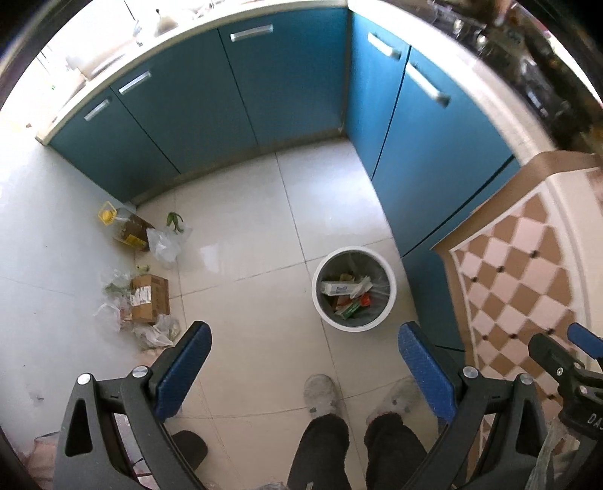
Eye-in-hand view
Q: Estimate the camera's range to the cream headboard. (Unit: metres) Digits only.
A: no cream headboard in view
Q: distance camera the round white plastic waste bin
(Unit: metres) Digits only.
A: 0.718
Q: Point to a yellow-capped oil bottle.
A: (x=126, y=225)
